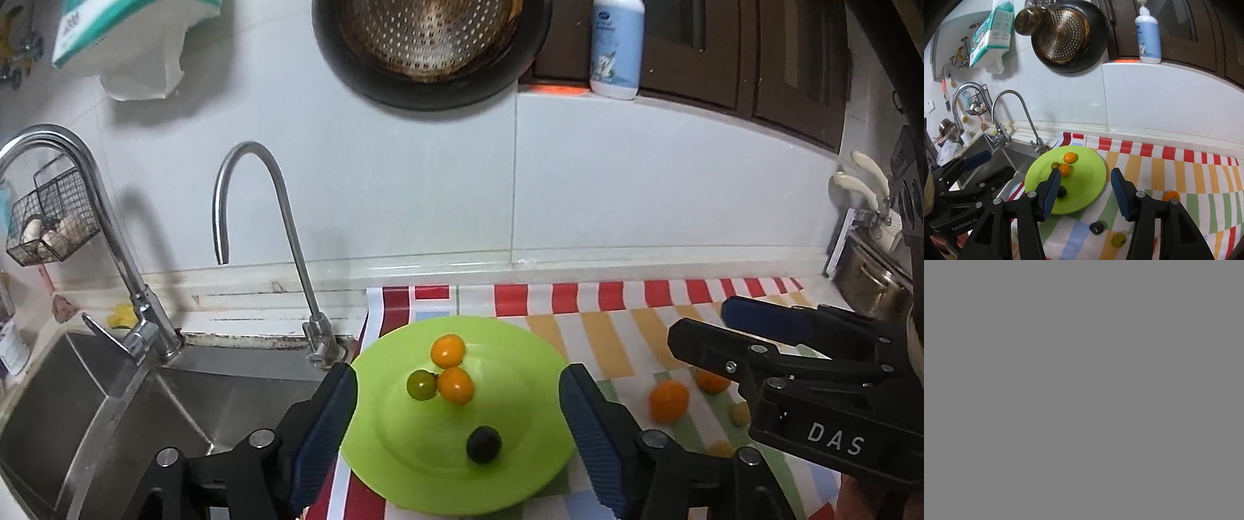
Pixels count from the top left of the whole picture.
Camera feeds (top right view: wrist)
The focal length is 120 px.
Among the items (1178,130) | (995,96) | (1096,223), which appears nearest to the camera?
(1096,223)

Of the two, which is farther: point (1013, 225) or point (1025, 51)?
point (1025, 51)

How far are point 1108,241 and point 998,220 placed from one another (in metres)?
0.21

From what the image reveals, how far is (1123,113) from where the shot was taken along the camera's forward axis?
0.33m

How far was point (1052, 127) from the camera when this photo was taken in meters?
0.46

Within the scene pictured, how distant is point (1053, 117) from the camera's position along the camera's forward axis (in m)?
0.45

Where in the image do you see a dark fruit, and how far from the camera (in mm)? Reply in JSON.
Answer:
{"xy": [1097, 227], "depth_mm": 182}

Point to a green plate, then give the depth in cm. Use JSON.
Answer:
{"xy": [1092, 180], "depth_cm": 28.5}

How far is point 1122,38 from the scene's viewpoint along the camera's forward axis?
0.831ft

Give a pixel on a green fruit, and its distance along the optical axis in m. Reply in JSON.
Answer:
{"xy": [1118, 239], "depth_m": 0.153}

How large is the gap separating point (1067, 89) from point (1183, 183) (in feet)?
1.39

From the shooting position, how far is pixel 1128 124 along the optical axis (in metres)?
0.35

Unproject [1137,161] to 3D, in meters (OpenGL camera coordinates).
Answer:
(0.142, -0.067, -0.320)

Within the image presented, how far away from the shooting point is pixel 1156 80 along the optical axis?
240 mm

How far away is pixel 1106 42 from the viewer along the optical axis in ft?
0.73

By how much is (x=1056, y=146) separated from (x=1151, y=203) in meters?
0.40

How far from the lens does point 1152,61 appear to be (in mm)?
225

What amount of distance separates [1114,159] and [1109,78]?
8.74 inches

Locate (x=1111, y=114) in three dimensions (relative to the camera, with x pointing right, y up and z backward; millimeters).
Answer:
(75, 67, -352)
